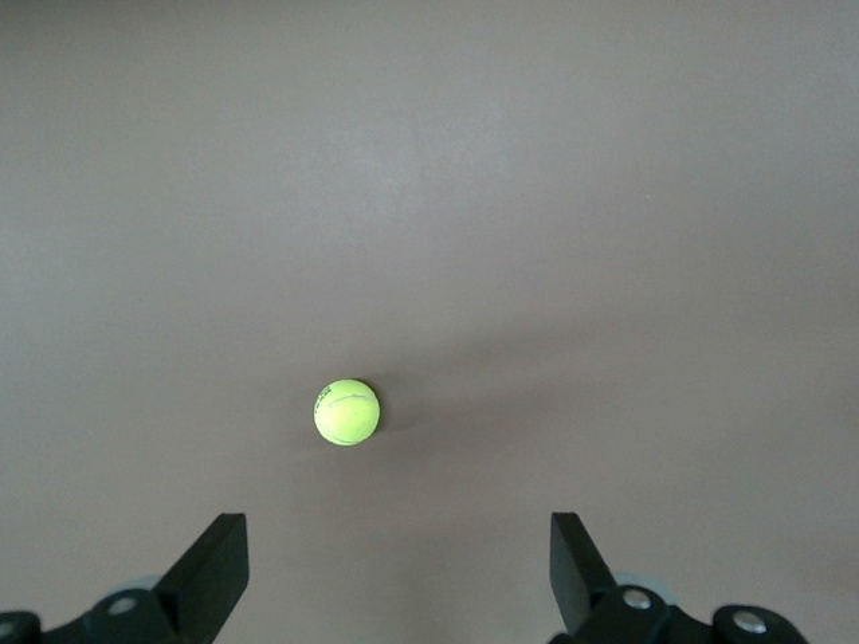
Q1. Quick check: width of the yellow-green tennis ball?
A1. 6.3 cm

